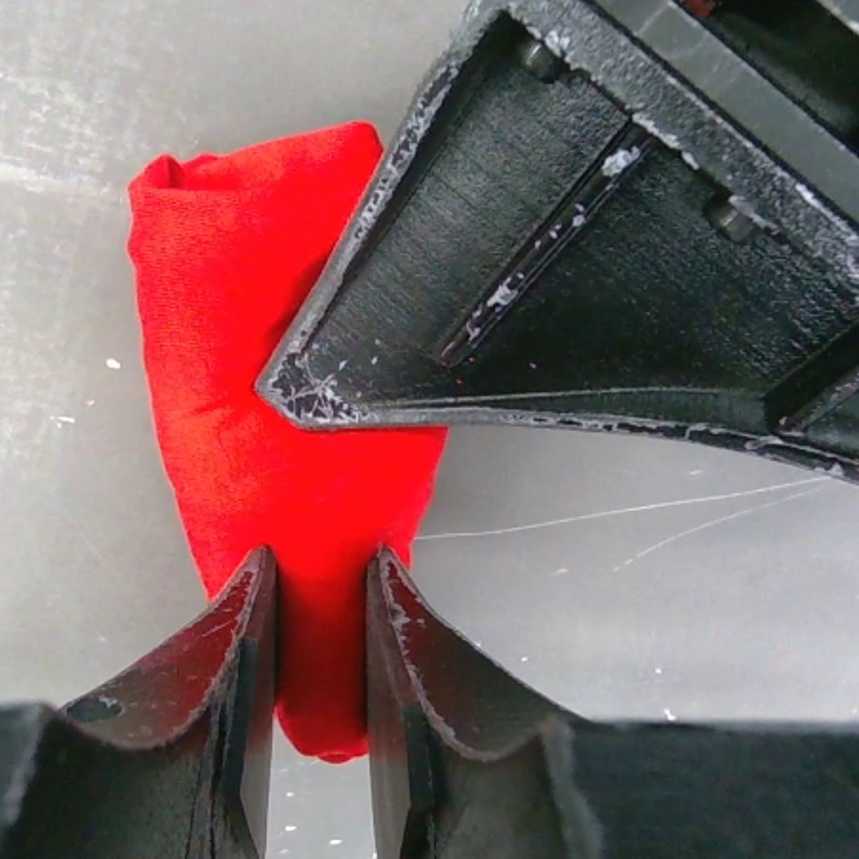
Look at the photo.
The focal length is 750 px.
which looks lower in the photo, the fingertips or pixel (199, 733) pixel (199, 733)
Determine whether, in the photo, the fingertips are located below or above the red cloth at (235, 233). below
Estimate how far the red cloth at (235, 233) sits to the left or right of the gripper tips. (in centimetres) left: 1.4 centimeters
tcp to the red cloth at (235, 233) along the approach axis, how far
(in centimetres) 2.6 centimeters
